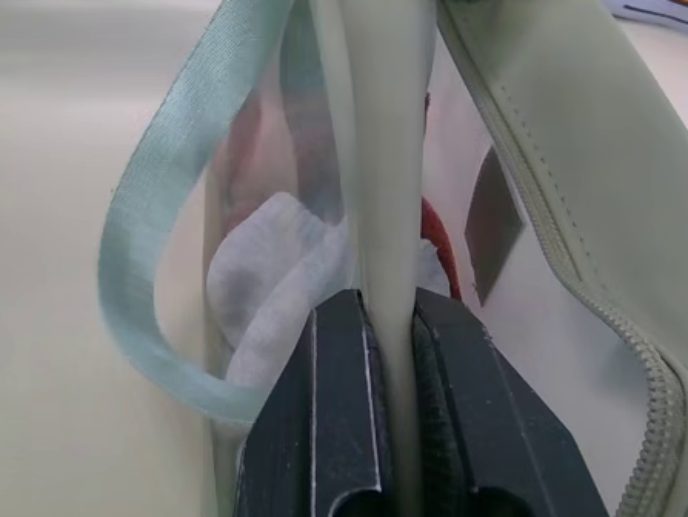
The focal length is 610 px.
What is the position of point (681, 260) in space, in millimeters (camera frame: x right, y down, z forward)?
(58, 0, 106)

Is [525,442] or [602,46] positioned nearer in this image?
[525,442]

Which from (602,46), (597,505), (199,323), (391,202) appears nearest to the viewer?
(597,505)

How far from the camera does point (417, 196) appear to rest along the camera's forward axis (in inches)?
3.61

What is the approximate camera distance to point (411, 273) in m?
0.09

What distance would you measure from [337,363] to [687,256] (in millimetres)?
71

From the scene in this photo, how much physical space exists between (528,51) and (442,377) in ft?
0.29

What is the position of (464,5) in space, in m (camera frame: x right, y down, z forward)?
(0.026, -0.055, 0.135)

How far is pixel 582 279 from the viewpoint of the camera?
0.354 ft

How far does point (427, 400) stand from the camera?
70mm

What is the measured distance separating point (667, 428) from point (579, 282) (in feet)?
0.11

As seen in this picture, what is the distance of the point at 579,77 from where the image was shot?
12.3 cm

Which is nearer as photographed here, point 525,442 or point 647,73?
point 525,442

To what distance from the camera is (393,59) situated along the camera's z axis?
0.10 meters

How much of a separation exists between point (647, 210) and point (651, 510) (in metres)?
0.06

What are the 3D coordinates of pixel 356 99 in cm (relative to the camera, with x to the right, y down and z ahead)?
(0.2, -2.5, 9.8)

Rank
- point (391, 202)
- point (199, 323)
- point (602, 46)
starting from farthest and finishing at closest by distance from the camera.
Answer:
point (199, 323)
point (602, 46)
point (391, 202)

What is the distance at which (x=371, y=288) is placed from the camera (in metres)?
0.08

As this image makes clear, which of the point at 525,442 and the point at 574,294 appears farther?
the point at 574,294

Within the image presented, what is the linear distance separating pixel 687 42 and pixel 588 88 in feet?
1.81

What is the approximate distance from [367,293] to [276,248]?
119 mm

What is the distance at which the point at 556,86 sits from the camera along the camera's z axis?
0.12 metres

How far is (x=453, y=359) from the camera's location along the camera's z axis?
7.0 centimetres
